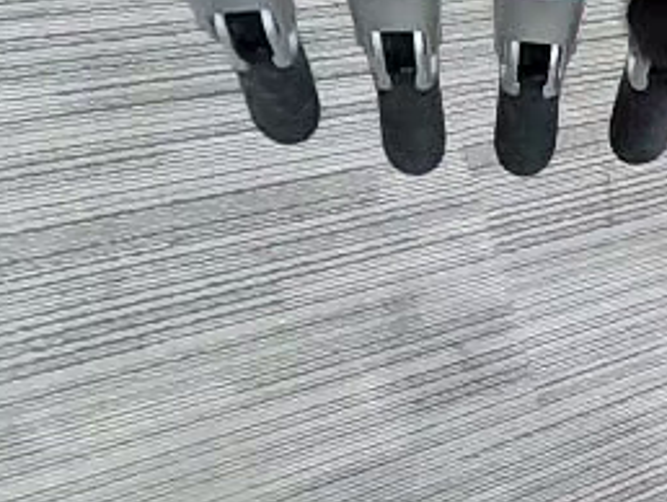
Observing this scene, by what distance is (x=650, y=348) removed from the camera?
1.977 feet

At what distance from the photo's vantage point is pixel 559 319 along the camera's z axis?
59.7cm

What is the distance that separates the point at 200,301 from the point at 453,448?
20.0 cm

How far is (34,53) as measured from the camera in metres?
0.584

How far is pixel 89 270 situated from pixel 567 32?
458 millimetres

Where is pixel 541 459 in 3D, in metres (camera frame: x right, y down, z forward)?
(0.151, 0.154, 0.576)

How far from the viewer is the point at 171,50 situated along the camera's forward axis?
1.953ft

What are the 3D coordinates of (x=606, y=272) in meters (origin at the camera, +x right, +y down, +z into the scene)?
(0.213, 0.017, 0.609)

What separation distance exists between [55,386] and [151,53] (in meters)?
0.226

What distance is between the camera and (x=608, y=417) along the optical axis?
0.587m

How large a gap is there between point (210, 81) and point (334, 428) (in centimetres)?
25.3

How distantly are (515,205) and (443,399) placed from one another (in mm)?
158

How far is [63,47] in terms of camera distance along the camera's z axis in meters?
0.586

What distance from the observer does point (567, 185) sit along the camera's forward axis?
2.024ft

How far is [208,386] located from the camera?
1.832 ft

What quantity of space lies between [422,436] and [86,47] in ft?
1.122

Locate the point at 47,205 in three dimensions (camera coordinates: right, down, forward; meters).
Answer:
(-0.173, -0.028, 0.568)

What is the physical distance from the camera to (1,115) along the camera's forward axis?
1.884 feet
